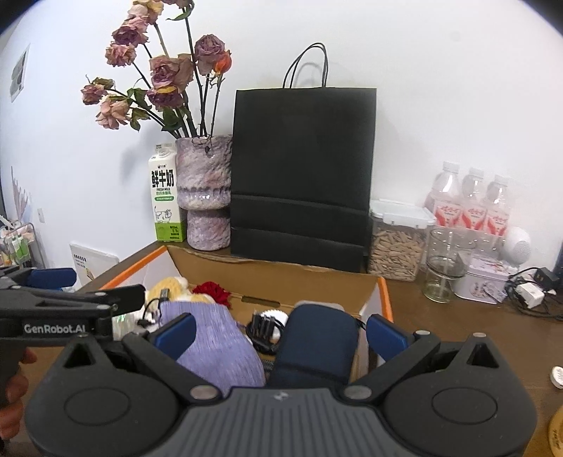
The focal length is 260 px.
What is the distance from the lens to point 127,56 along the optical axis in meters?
0.346

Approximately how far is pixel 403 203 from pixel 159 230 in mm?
566

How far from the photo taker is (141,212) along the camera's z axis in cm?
73.8

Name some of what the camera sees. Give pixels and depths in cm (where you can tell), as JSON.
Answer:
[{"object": "black cable", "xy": [262, 327]}, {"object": "dark blue case", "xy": [317, 341], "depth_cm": 22.4}, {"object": "seed jar", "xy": [398, 243], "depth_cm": 42.7}, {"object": "glass", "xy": [443, 264]}, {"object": "red flower", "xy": [213, 292]}, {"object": "purple knit cloth", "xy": [215, 338], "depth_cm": 26.1}]

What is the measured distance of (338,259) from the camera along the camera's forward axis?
1.530 feet

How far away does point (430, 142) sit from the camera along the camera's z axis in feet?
1.418

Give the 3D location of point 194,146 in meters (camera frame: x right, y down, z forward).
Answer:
(-0.169, -0.207, 0.455)

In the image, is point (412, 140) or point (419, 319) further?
point (412, 140)

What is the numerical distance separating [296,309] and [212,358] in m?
0.097

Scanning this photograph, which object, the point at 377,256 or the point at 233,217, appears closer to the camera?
the point at 377,256

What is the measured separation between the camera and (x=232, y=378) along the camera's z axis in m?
0.207

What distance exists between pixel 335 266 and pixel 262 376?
0.941 feet

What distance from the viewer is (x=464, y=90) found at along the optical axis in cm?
35.6

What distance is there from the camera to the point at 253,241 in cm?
50.9

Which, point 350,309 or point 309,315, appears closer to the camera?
point 309,315

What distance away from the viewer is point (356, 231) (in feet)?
1.428

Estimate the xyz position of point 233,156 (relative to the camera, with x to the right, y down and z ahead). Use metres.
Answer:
(-0.090, -0.180, 0.458)

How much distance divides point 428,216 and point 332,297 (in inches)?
9.07
